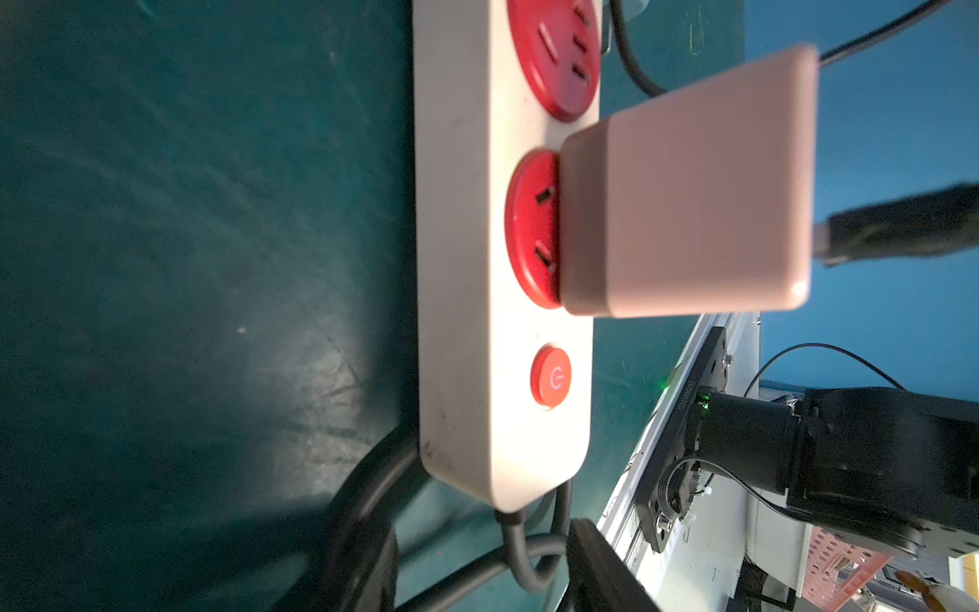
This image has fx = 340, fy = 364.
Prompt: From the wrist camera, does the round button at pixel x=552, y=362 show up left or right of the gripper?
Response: right

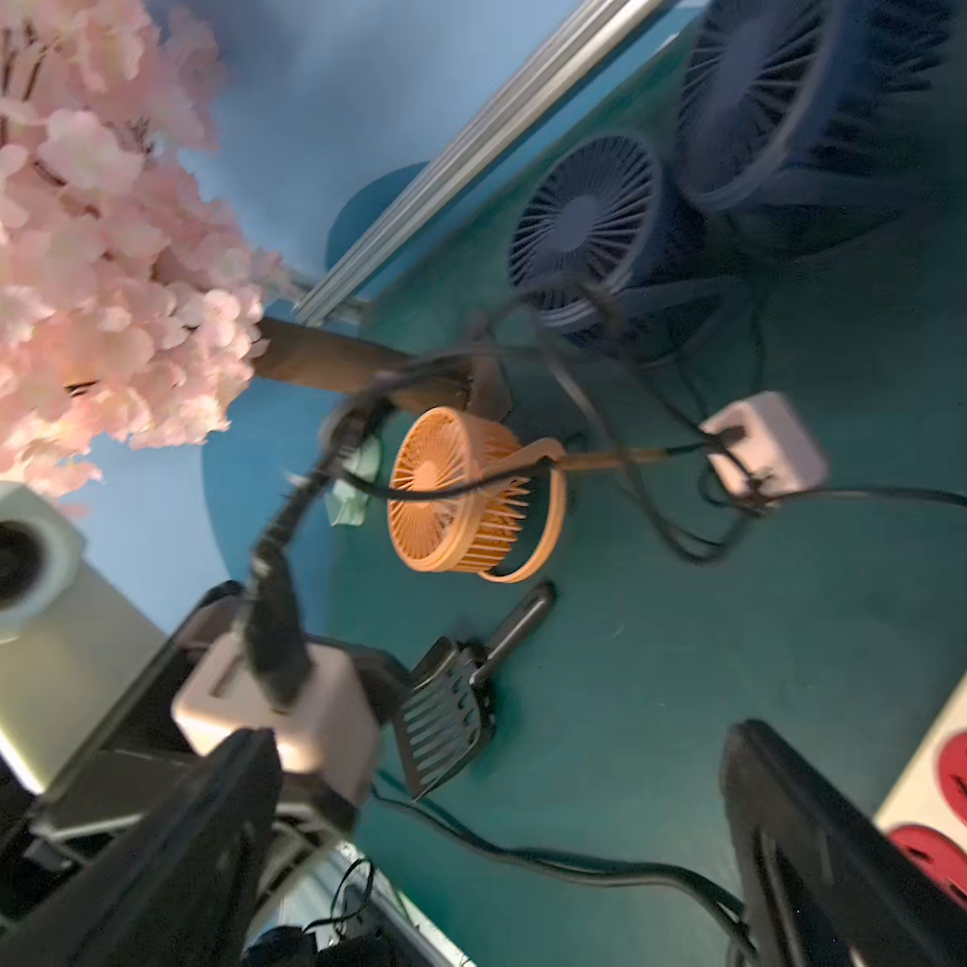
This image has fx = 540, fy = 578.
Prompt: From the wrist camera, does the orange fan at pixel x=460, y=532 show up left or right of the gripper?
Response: left

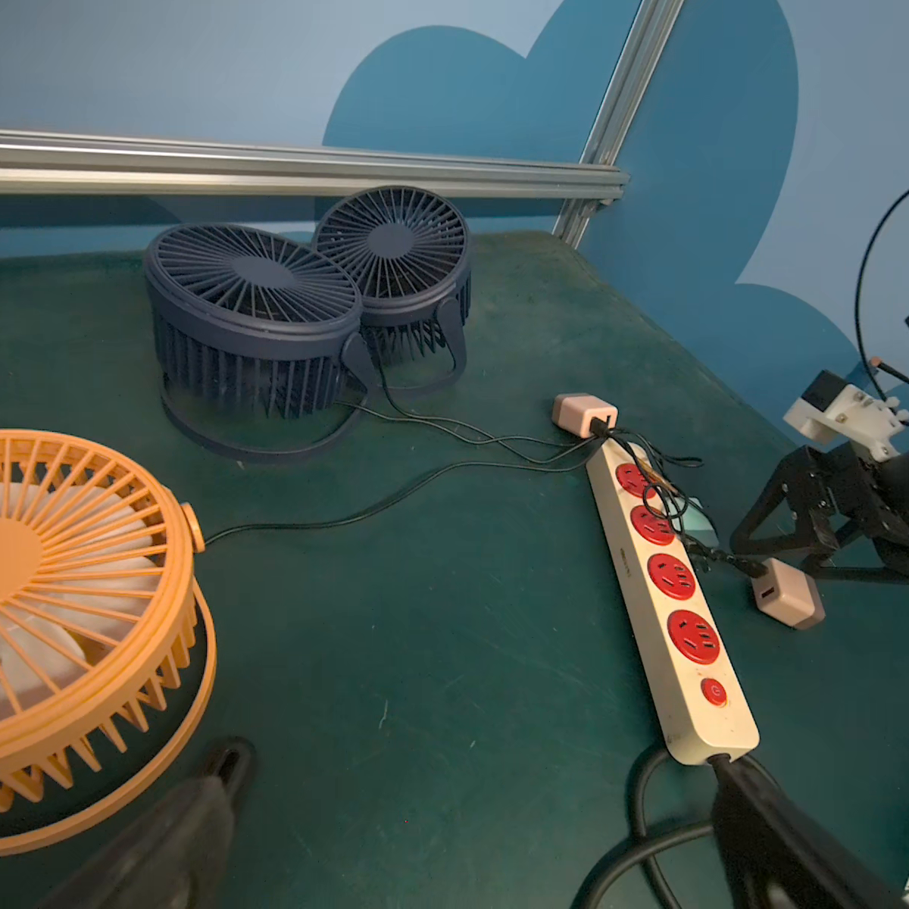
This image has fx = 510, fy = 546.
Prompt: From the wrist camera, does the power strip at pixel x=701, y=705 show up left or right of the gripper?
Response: right

